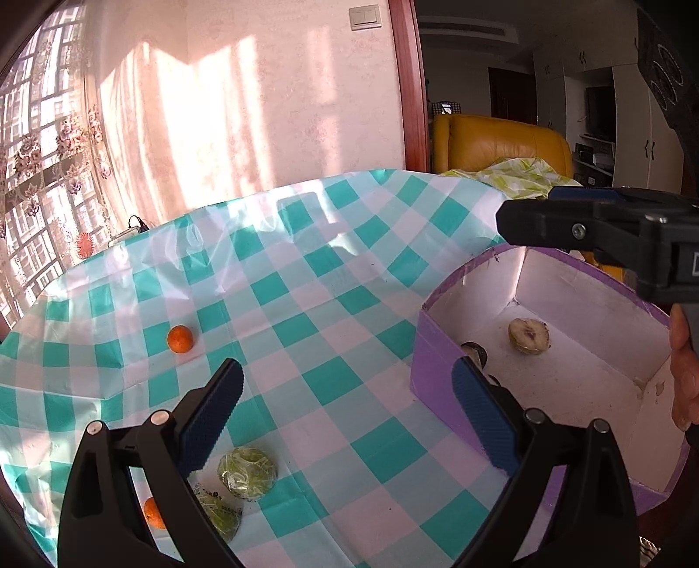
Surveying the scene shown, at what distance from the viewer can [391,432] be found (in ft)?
0.800

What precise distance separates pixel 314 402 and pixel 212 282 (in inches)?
12.18

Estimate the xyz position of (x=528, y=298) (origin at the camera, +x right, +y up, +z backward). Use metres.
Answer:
(0.280, -0.017, -0.352)

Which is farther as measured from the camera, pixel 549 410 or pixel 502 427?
pixel 549 410

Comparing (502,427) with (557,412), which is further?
(557,412)

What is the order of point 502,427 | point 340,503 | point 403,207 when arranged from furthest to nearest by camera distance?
point 403,207, point 340,503, point 502,427

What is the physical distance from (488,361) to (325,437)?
8.43 inches

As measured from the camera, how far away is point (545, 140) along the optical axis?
0.958m

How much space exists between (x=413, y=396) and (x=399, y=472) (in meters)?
0.091

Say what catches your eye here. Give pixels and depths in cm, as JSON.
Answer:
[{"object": "wrapped green fruit", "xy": [247, 471], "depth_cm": 18.8}, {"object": "purple box", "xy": [432, 349], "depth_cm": 21.9}]

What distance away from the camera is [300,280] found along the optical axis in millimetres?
470

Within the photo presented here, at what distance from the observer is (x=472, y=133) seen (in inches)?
42.60

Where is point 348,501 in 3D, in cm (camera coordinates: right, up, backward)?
(0.0, -19.3, -18.6)

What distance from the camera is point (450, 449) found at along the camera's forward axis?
0.217m

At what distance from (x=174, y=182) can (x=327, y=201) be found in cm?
65.7

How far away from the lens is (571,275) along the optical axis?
277mm

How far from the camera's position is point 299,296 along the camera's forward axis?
1.474 ft

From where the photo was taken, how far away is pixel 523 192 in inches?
34.62
